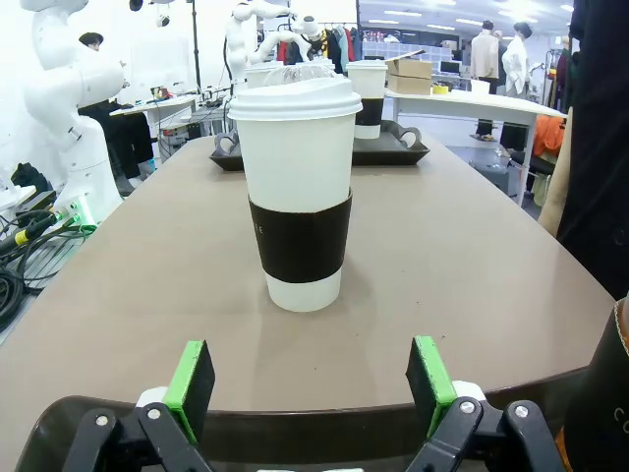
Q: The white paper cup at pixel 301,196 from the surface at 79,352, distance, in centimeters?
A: Around 21.6 centimeters.
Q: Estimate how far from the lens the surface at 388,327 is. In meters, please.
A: Around 0.263 meters.
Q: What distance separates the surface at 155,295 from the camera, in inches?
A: Around 11.9 inches.
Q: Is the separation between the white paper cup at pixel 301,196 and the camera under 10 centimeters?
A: No.
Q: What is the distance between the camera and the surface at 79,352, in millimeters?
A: Around 234 millimeters.
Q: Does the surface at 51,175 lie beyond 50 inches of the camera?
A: Yes.
